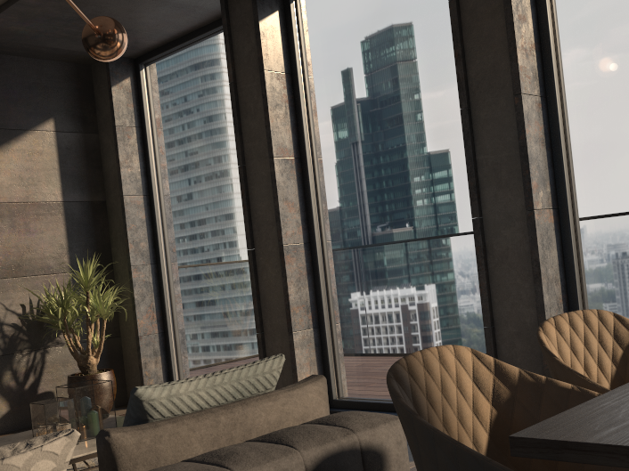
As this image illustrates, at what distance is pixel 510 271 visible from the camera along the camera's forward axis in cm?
417

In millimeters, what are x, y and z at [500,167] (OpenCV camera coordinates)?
(991, -361, 4189)

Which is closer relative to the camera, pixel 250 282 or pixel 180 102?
pixel 250 282

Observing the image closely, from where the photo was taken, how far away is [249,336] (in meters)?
6.14

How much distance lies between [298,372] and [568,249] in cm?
207

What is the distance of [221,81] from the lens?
20.4 ft

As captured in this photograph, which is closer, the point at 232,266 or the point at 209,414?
the point at 209,414

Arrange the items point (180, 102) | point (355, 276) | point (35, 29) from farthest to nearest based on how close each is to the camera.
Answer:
point (180, 102), point (35, 29), point (355, 276)

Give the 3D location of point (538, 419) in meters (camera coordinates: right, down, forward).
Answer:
(0.50, 0.41, 1.72)

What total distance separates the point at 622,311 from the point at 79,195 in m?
4.62

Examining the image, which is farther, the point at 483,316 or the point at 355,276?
the point at 355,276

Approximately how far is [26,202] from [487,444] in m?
5.57

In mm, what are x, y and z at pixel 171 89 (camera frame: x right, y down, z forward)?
(-1196, -1221, 6680)

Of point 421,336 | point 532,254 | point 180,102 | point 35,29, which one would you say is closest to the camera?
point 532,254

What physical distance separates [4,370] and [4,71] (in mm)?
2401

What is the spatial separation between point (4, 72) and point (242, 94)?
2189 millimetres

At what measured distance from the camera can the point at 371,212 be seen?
5.20 metres

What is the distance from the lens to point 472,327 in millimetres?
4674

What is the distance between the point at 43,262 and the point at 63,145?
40.1 inches

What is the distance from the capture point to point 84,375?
20.5ft

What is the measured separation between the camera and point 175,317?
681 cm

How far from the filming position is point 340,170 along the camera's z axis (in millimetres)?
5370

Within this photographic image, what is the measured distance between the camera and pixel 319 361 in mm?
5498
